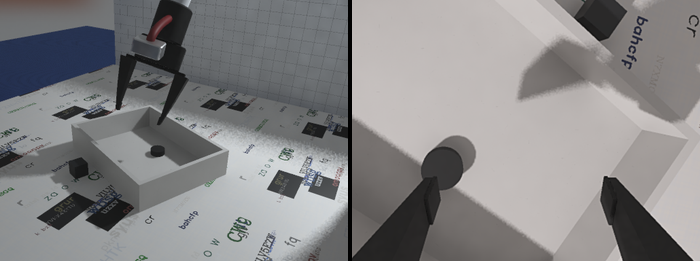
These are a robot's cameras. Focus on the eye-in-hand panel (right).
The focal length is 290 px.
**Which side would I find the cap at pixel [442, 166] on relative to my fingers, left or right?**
left

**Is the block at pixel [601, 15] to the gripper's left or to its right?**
right

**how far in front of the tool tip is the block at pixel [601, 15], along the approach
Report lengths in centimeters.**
11

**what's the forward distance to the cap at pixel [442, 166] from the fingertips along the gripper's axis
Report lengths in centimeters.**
5

